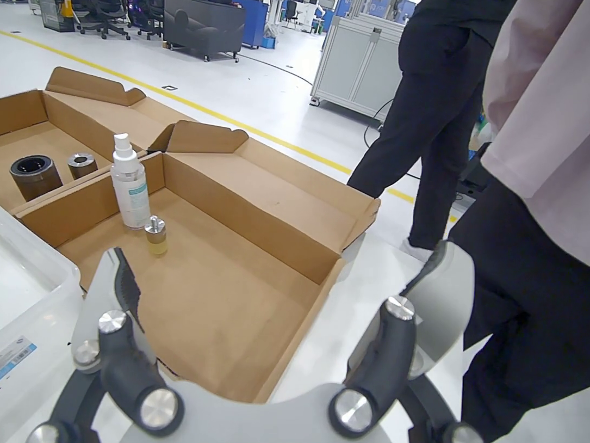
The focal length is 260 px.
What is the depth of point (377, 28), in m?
2.288
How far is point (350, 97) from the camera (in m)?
2.717
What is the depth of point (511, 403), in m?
0.399
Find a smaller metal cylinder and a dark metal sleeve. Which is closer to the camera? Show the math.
Smaller metal cylinder: at (82, 166), depth: about 38.3 cm
Dark metal sleeve: at (34, 177), depth: about 32.9 cm
Compare the depths: 32.9 < 38.3
Closer: dark metal sleeve
